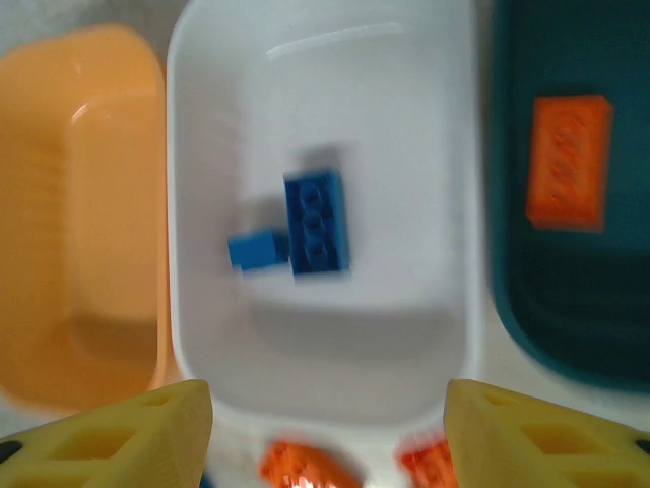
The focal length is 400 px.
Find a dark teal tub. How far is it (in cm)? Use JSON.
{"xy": [572, 290], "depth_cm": 21.5}
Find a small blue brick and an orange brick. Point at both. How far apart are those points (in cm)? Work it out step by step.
Small blue brick: pixel (319, 249), depth ~ 24.0 cm
Orange brick: pixel (572, 127), depth ~ 20.8 cm
Offset across the image ~ 14.8 cm
Depth offset = 24.0 - 20.8 = 3.2 cm
Distance = sqrt(offset across the image**2 + depth offset**2) = sqrt(14.8**2 + 3.2**2) = 15.1 cm
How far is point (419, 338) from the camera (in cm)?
24.1
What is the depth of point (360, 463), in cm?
25.6
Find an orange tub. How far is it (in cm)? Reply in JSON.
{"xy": [86, 343], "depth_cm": 32.7}
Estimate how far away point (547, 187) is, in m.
0.212
